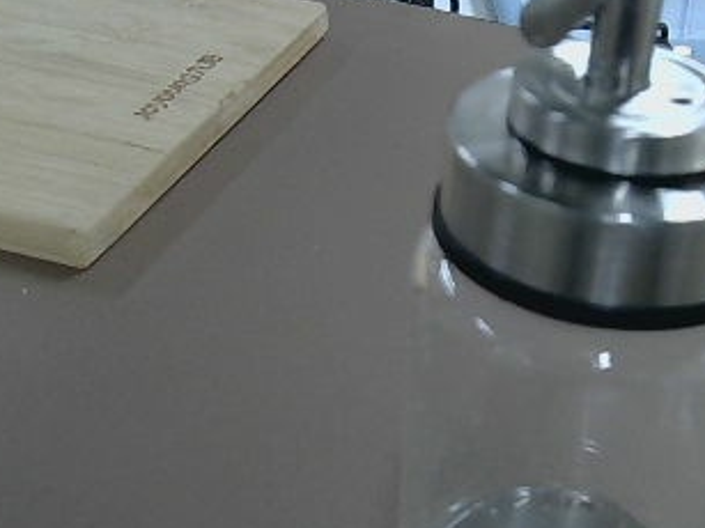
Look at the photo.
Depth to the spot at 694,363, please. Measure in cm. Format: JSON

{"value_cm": 14.1}

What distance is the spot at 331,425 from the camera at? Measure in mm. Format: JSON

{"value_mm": 337}

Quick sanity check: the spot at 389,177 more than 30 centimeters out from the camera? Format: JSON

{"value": true}

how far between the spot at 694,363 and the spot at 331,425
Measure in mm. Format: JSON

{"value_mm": 206}

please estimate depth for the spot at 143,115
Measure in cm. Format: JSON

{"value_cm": 46.9}

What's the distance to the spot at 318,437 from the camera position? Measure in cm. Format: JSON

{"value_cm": 33.2}

